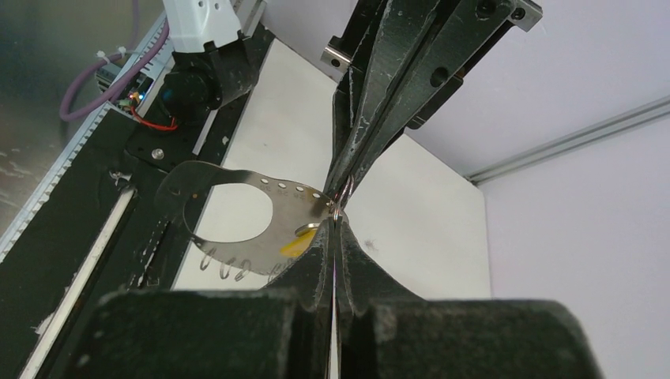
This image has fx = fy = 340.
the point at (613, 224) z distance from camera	68.7 cm
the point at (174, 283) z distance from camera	40.4 cm
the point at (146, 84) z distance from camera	45.4 cm
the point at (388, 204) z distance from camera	69.8 cm
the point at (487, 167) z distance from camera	96.9 cm
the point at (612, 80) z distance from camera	67.9 cm
